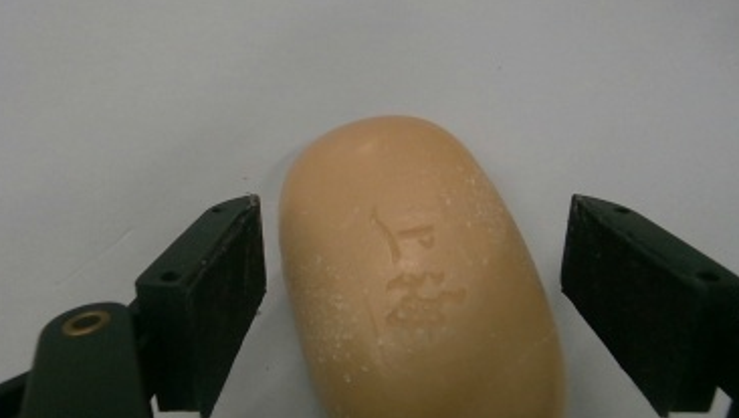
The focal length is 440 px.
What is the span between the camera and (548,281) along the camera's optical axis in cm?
12.2

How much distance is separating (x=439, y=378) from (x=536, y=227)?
0.193ft

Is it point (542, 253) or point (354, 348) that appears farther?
point (542, 253)

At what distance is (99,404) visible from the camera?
50 mm

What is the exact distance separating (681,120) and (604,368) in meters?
0.09

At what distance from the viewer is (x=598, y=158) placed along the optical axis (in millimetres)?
135

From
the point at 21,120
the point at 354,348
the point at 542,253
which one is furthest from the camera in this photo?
the point at 21,120

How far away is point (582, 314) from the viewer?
92mm

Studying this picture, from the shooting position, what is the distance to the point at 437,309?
94 millimetres

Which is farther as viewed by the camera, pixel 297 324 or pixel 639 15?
pixel 639 15

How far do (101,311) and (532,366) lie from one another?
8.1 cm

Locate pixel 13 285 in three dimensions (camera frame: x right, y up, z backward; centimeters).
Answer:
(-10.3, -2.2, -12.5)

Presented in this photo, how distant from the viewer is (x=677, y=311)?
0.220 ft

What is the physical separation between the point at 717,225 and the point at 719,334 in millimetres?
80

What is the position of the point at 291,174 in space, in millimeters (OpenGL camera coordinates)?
(-21, 9, -117)

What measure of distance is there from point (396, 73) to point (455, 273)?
0.263 feet

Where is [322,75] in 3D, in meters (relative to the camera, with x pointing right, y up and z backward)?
(-0.016, 0.046, -0.150)

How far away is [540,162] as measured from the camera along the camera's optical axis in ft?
0.44

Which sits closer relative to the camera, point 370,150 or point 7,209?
point 370,150

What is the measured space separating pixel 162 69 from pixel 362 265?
4.30 inches

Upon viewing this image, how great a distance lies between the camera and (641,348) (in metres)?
0.07

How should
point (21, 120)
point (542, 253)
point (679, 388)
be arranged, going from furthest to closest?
point (21, 120) → point (542, 253) → point (679, 388)

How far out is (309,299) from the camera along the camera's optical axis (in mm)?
101
